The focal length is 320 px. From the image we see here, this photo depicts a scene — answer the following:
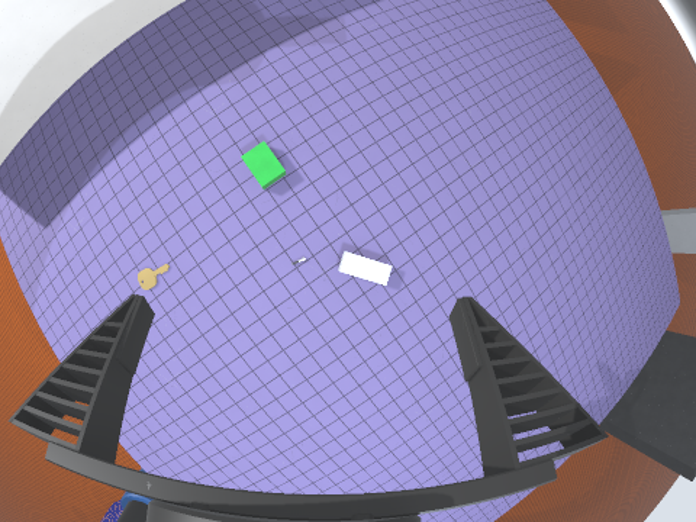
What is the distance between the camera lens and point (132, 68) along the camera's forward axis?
347 millimetres

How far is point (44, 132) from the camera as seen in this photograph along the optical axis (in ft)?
1.066

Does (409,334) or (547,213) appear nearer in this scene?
(409,334)

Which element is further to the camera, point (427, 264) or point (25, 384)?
point (25, 384)

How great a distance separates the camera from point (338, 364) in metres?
0.408

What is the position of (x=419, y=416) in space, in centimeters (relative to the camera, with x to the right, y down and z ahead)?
(10.7, 22.8, 42.9)

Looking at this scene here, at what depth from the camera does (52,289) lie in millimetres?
341

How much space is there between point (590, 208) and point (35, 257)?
0.937m

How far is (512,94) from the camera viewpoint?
43.5 cm

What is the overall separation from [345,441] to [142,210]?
42.4 cm

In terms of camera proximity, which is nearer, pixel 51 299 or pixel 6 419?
pixel 51 299

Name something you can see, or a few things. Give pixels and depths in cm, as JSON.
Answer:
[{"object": "block", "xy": [364, 268], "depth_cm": 39.0}, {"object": "key", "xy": [150, 276], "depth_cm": 36.5}]

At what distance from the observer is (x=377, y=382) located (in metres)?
0.417

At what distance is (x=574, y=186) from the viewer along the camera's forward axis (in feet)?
1.505

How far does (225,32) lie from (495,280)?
1.762 feet

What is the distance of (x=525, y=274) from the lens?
44.6 cm

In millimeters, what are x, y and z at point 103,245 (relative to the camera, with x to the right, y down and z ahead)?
(-334, -21, 355)

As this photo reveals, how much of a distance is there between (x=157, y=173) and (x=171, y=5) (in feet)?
1.124
